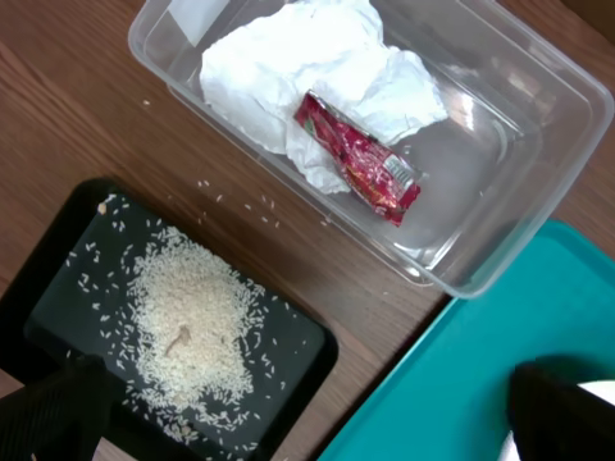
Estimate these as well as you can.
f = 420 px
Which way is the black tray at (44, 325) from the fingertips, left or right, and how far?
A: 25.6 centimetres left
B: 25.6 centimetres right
A: 25.6 centimetres left
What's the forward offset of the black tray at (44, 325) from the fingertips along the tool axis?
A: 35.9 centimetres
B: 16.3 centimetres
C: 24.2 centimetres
C: 24.2 centimetres
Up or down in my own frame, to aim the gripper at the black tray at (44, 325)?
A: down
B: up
A: down
